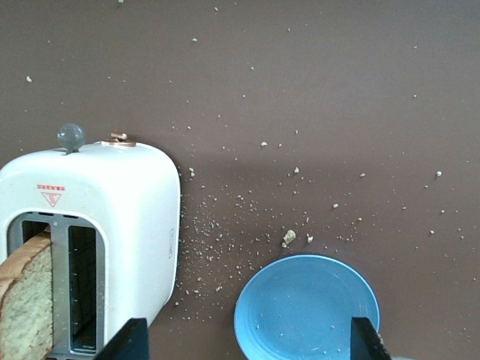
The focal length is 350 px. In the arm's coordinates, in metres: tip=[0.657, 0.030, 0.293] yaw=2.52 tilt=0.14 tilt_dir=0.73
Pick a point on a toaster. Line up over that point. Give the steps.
Toaster: pixel (104, 196)
Where the gripper would land: (271, 191)
Offset right in the picture ≈ -0.137 m
Offset up in the picture ≈ 0.033 m
Picture right, in the arm's axes = (cos(yaw), sin(yaw)) = (cos(2.52), sin(2.52)) = (-0.813, 0.582)
Picture up, in the arm's axes = (-sin(yaw), cos(yaw)) = (-0.582, -0.813)
Move = offset right · picture right + offset up · picture up = -0.137 · (-0.813, 0.582) + 0.033 · (-0.582, -0.813) = (0.092, -0.107) m
New position = tip + move = (0.657, 0.030) + (0.092, -0.107) = (0.749, -0.077) m
Length of the move = √(0.092² + (-0.107)²) = 0.141 m
Lined up already (within 0.02 m)? 0.141 ≥ 0.02, so no
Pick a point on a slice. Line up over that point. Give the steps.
Slice: pixel (19, 286)
Where the gripper would land: (271, 191)
Offset right in the picture ≈ -0.192 m
Offset up in the picture ≈ -0.029 m
Picture right, in the arm's axes = (cos(yaw), sin(yaw)) = (cos(2.52), sin(2.52)) = (-0.813, 0.582)
Picture up, in the arm's axes = (-sin(yaw), cos(yaw)) = (-0.582, -0.813)
Move = offset right · picture right + offset up · picture up = -0.192 · (-0.813, 0.582) + (-0.029) · (-0.582, -0.813) = (0.173, -0.088) m
New position = tip + move = (0.657, 0.030) + (0.173, -0.088) = (0.830, -0.058) m
Length of the move = √(0.173² + (-0.088)²) = 0.194 m
Lined up already (within 0.02 m)? 0.194 ≥ 0.02, so no
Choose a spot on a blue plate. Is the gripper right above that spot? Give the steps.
Blue plate: pixel (296, 307)
Where the gripper would land: (271, 191)
Offset right in the picture ≈ 0.032 m
Offset up in the picture ≈ -0.165 m
Picture right, in the arm's axes = (cos(yaw), sin(yaw)) = (cos(2.52), sin(2.52)) = (-0.813, 0.582)
Picture up, in the arm's axes = (-sin(yaw), cos(yaw)) = (-0.582, -0.813)
Move = offset right · picture right + offset up · picture up = 0.032 · (-0.813, 0.582) + (-0.165) · (-0.582, -0.813) = (0.070, 0.153) m
New position = tip + move = (0.657, 0.030) + (0.070, 0.153) = (0.727, 0.183) m
Length of the move = √(0.070² + 0.153²) = 0.168 m
Lined up (within 0.02 m)? 0.168 ≥ 0.02, so no
